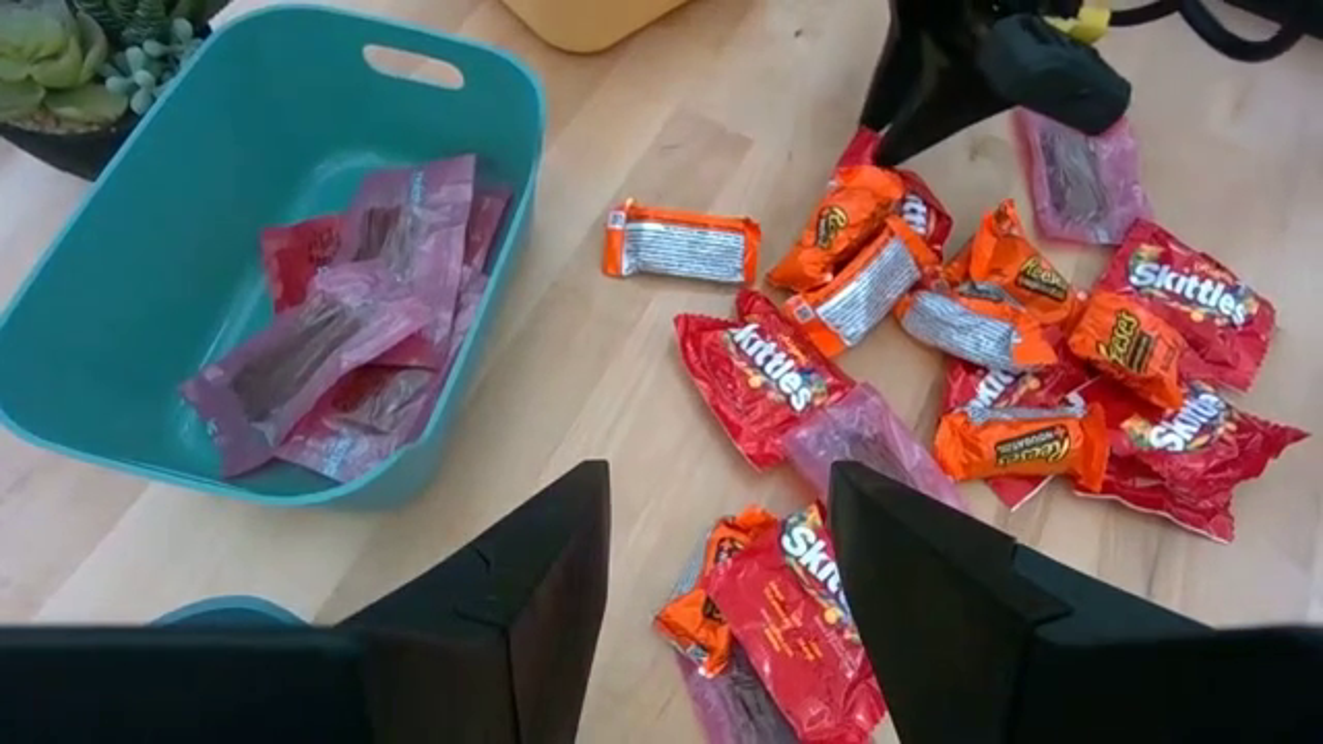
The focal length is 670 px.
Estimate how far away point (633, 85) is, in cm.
38.8
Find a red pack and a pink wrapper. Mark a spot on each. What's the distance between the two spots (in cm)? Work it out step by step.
Red pack: pixel (765, 375), depth ≈ 30.7 cm
Pink wrapper: pixel (255, 391), depth ≈ 28.6 cm
Gap in the image plane ≈ 22.2 cm
Depth gap = 30.7 - 28.6 = 2.1 cm
Straight-line distance = √(gap in the image plane² + depth gap²) = √(22.2² + 2.1²) = 22.3 cm
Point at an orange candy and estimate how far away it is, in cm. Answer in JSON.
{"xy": [1127, 342], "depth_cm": 31.8}
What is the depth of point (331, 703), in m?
0.035
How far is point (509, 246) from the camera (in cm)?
28.3
